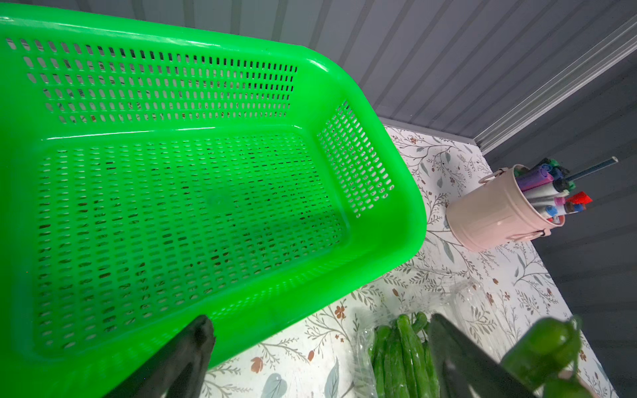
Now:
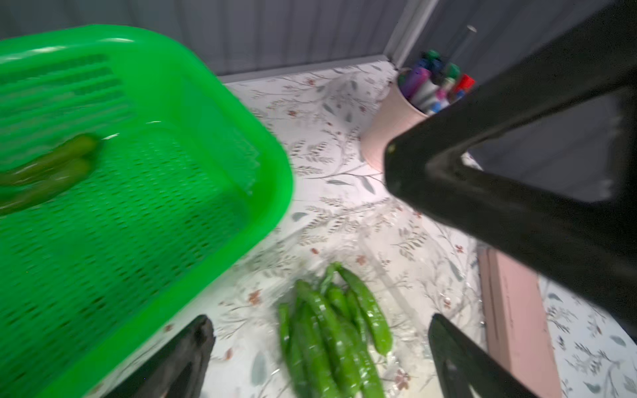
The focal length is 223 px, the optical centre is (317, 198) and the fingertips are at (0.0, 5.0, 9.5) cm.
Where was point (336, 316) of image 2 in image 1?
[422, 367]
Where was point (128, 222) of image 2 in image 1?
[261, 198]
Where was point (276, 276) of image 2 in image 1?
[360, 300]
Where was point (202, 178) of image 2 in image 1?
[319, 186]
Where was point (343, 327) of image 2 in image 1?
[430, 381]
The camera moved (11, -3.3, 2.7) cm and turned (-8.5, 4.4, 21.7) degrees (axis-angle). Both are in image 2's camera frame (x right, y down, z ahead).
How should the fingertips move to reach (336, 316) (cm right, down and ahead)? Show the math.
In image 1: (422, 367)
Lens distortion: small
Without the rotation = (422, 367) rotated by (8.5, -4.4, -21.7) degrees = (437, 275)
Shift in x = 437 − 336 = 101 px
Pixels from centre = 437 − 317 = 120 px
Depth = (focal length × move right − pixels from centre × move ahead) ÷ shift = (223 × 11 − 120 × 2.7) ÷ 101 = (2453 − 324) ÷ 101 = 2129 ÷ 101 = 21.1 cm
Right of the camera ≈ 1.7 cm
Down from the camera ≈ 10.5 cm
Offset = (right, down, depth) − fingertips = (1.7, 10.5, 21.1) − (0.0, 5.0, 9.5) = (1.7, 5.5, 11.6) cm
If I closed now, would that point be between the fingertips? no
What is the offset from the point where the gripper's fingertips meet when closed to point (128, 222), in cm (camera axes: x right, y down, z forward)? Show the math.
In image 1: (261, 198)
Lens distortion: small
Without the rotation = (261, 198) rotated by (8.5, -4.4, -21.7) degrees = (240, 190)
Shift in x = 240 − 128 = 112 px
Pixels from centre = 240 − 317 = -77 px
Depth = (focal length × move right − pixels from centre × move ahead) ÷ shift = (223 × 11 − (-77) × 2.7) ÷ 112 = (2453 − (-207.9)) ÷ 112 = 2660.9 ÷ 112 = 23.8 cm
Right of the camera ≈ -20.2 cm
Down from the camera ≈ 2.4 cm
Offset = (right, down, depth) − fingertips = (-20.2, 2.4, 23.8) − (0.0, 5.0, 9.5) = (-20.2, -2.6, 14.3) cm
If I closed now, would that point be between the fingertips? no
